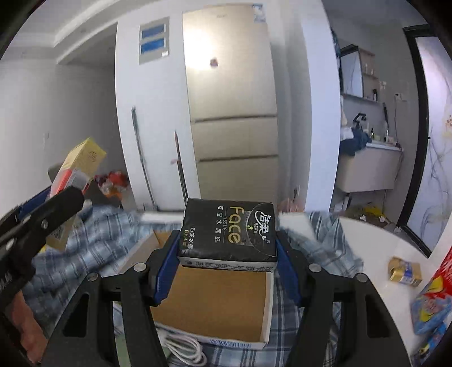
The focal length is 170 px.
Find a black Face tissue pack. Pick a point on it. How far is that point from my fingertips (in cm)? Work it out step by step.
Where the fingertips would meet: pixel (226, 236), depth ≈ 12.9 cm
Black Face tissue pack: pixel (225, 235), depth ≈ 10.6 cm
Ahead = object depth − fingertip depth = 10.6 − 12.9 = -2.3 cm
Right of the fingertips ≈ -0.1 cm
Down from the fingertips ≈ -0.7 cm
Straight-line distance = √(ahead² + right² + down²) = √((-2.3)² + (-0.1)² + (-0.7)²) = 2.4 cm
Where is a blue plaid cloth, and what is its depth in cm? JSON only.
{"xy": [99, 245], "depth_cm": 31.5}
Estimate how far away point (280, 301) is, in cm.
21.3
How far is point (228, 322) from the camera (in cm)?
19.0
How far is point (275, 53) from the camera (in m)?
1.180
